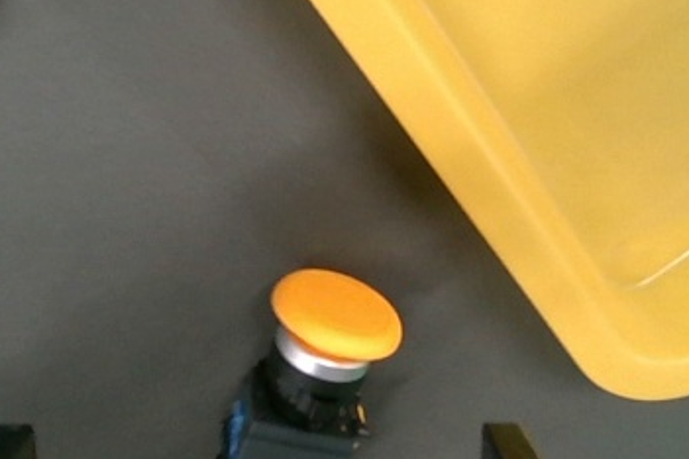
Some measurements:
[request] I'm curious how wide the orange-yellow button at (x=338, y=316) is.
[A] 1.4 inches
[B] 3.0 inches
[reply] A
